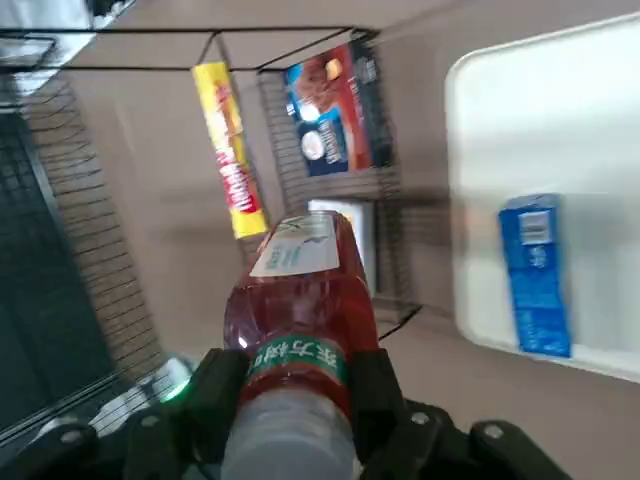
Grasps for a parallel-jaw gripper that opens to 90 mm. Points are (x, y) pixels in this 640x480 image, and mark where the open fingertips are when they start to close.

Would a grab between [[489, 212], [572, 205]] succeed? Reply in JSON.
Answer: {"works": false, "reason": "off_balance"}

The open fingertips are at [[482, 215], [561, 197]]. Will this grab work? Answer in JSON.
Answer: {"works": false, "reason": "off_balance"}

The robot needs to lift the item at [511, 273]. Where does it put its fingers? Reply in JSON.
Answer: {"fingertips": [[501, 270], [582, 267]]}

